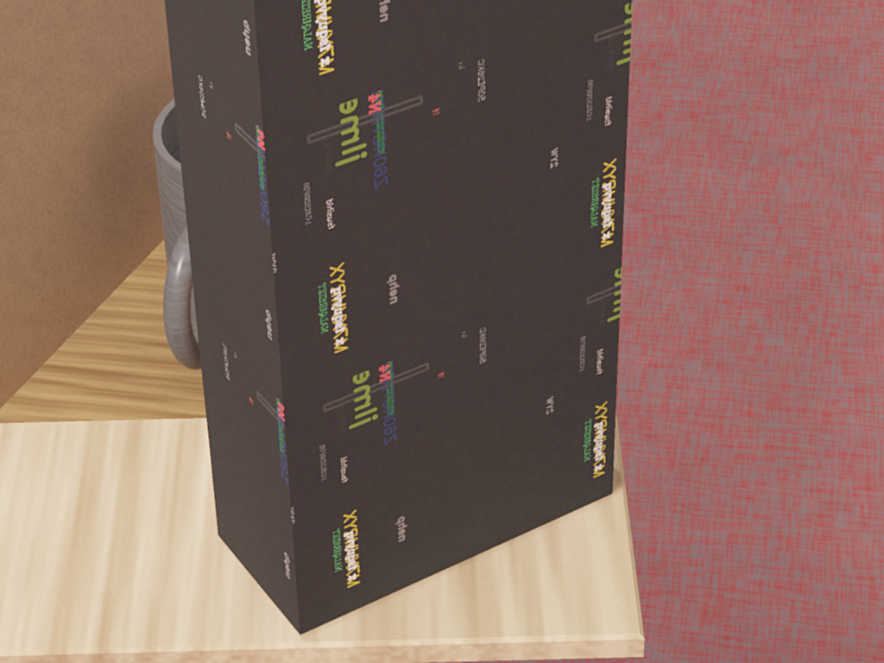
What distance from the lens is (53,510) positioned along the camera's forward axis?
605mm

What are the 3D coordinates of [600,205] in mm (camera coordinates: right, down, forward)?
(37, -29, 546)

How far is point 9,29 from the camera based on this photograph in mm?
832

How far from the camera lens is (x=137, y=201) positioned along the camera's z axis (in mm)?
950

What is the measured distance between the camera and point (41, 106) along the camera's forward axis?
86.5 cm

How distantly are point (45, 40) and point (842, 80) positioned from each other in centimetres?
166.9

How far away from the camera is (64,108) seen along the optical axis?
2.887 ft

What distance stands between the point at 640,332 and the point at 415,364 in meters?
1.571

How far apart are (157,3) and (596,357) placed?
0.403 m

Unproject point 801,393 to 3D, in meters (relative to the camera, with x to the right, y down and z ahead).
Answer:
(0.309, 0.053, 2.031)

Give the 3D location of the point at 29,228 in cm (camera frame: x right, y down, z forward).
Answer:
(-15.3, -3.8, 88.0)

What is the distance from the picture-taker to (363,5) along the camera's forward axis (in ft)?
1.561

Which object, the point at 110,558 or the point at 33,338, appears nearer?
the point at 110,558

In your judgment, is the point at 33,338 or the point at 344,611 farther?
the point at 33,338

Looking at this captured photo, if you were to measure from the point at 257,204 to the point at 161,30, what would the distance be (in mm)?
452

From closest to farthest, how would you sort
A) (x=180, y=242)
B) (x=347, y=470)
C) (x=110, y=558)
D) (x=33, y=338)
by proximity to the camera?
(x=347, y=470), (x=110, y=558), (x=180, y=242), (x=33, y=338)

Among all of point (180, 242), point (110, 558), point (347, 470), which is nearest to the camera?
point (347, 470)

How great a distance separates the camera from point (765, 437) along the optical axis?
1.986 metres

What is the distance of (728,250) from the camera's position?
2195 millimetres

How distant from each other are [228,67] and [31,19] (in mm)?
380

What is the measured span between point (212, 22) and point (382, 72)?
36 millimetres

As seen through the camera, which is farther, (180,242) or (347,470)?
(180,242)

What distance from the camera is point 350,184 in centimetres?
49.9
